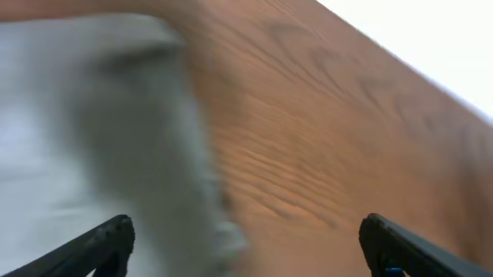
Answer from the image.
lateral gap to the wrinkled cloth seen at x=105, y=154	Left: 10.7cm.
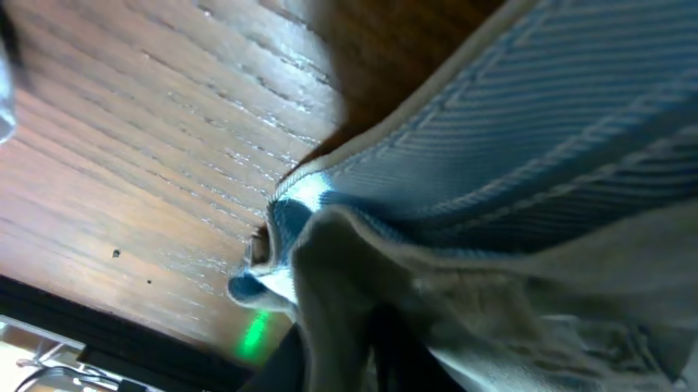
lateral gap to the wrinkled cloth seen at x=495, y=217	Right: 2.4cm.
